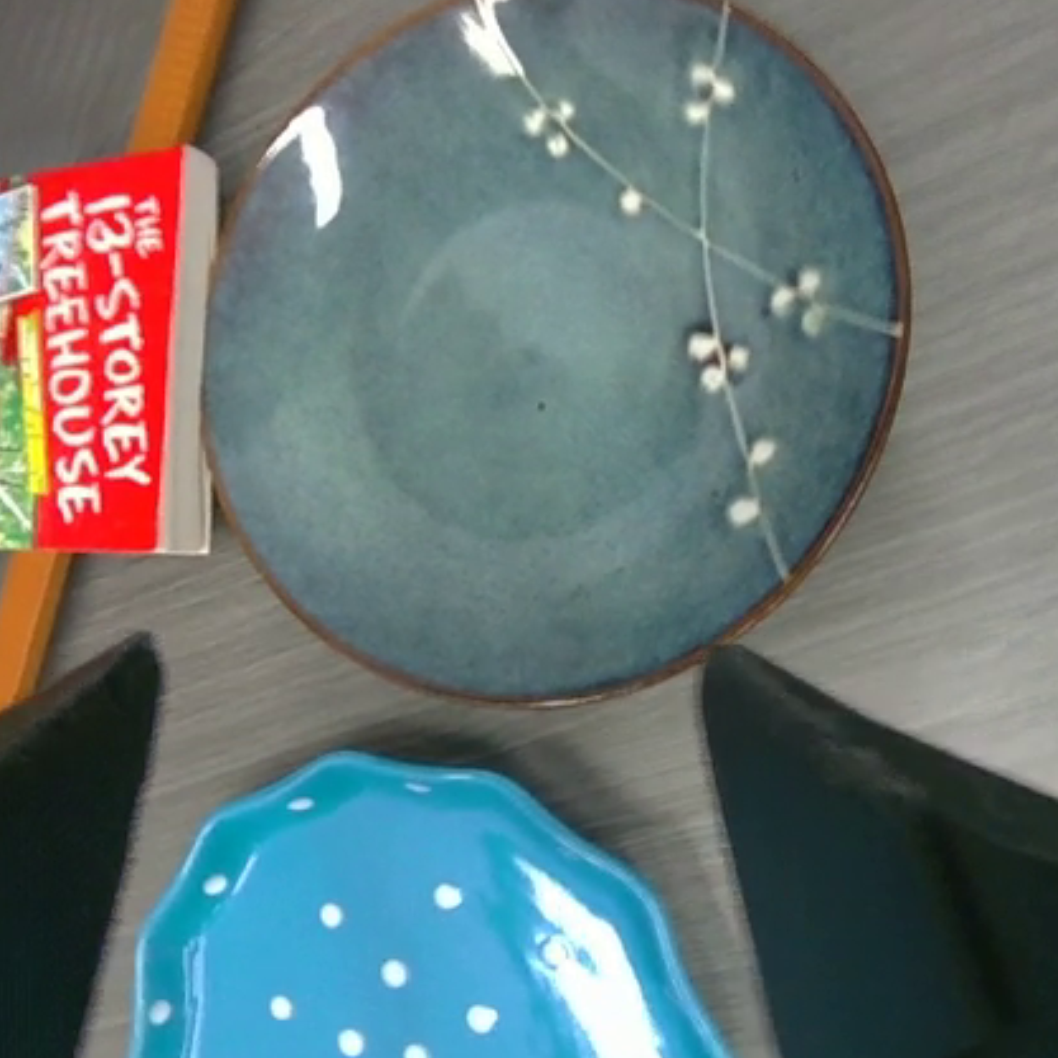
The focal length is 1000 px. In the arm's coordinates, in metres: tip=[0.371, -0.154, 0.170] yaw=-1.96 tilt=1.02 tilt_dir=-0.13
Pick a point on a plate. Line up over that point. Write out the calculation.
Plate: at (389, 952)
Spot straight below the gripper: (631, 643)
Offset right in the picture ~ -0.082 m
Offset up in the picture ~ -0.096 m
Picture right, in the arm's axes = (cos(yaw), sin(yaw)) = (cos(-1.96), sin(-1.96)) = (-0.379, -0.925)
Picture up, in the arm's axes = (-sin(yaw), cos(yaw)) = (0.925, -0.379)
Move = offset right * picture right + offset up * picture up = -0.082 * (-0.379, -0.925) + (-0.096) * (0.925, -0.379) = (-0.058, 0.112) m
New position = tip + move = (0.371, -0.154) + (-0.058, 0.112) = (0.313, -0.042) m
Distance to move = sqrt((-0.058)**2 + 0.112**2) = 0.126 m
Lined up already (within 0.02 m)? 0.126 >= 0.02, so no
